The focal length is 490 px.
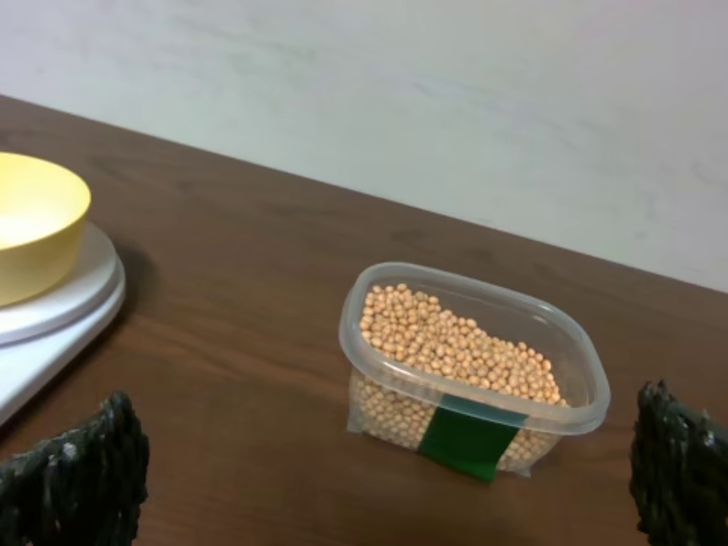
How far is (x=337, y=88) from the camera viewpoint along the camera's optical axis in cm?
55.9

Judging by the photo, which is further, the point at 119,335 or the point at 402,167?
the point at 402,167

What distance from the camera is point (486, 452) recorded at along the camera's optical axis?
28.0cm

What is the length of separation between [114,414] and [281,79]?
0.537 m

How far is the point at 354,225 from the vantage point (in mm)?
536

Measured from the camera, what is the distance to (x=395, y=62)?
53.7 cm

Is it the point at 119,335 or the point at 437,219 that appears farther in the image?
the point at 437,219

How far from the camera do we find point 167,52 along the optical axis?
1.849ft

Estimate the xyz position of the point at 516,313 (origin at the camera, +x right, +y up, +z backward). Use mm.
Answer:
(107, -28, -341)

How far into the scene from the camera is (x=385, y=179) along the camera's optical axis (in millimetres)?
605

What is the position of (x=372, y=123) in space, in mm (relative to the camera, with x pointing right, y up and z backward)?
(10, 174, -573)

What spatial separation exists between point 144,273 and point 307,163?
10.72 inches

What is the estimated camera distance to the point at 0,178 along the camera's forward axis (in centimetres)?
31.5

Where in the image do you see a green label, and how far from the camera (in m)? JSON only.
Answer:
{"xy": [469, 437], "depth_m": 0.275}

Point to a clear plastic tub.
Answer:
(586, 385)

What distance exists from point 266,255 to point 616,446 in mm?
319

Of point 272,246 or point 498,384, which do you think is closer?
point 498,384

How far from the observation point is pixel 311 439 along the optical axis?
0.962 feet

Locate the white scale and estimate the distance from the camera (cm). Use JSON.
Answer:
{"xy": [5, 342], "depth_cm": 26.6}
